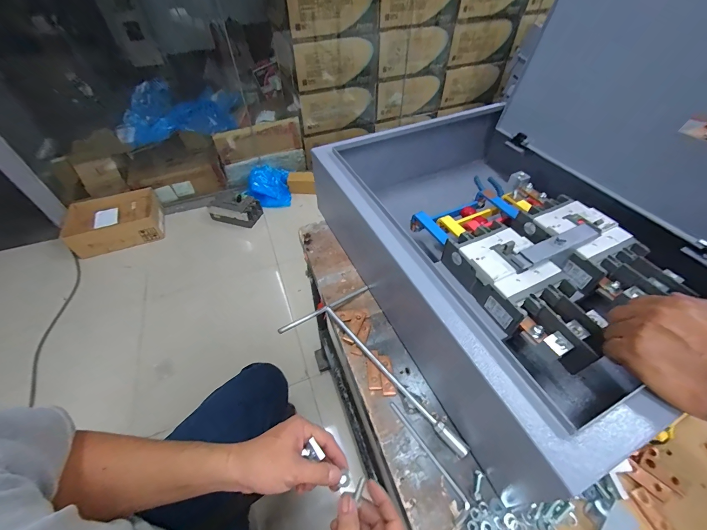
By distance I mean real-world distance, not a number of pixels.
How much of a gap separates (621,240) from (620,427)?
326mm

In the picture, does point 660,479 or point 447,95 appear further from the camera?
point 447,95

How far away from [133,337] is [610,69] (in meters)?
1.822

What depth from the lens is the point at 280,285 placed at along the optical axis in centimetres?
143.7

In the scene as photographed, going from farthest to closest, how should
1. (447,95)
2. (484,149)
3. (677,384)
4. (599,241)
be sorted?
(447,95) > (484,149) > (599,241) > (677,384)

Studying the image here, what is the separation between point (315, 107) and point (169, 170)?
834 mm

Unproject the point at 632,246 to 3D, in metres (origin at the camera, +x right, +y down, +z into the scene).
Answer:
(0.438, -0.030, 0.473)

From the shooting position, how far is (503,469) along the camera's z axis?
36.5cm

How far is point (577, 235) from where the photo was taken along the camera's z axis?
45.9cm

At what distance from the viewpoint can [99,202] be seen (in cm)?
149.2

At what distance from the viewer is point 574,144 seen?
0.661m

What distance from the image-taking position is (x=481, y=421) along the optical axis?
39.2cm

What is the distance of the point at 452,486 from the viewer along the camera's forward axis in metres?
0.367

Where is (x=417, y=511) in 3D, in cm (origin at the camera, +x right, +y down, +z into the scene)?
(7.4, 28.5, 34.9)

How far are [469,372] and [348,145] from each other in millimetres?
453

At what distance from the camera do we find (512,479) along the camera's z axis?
35.8 cm

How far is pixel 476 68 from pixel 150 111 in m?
1.824

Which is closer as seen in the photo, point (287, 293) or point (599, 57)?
point (599, 57)

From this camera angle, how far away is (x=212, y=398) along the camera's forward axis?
0.606 m

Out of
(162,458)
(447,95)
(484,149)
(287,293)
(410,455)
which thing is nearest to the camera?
(162,458)

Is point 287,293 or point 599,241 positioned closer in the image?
point 599,241

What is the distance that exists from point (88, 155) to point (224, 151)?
0.610 meters

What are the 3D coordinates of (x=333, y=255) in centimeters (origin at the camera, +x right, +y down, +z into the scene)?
(-4.1, -1.8, 60.5)
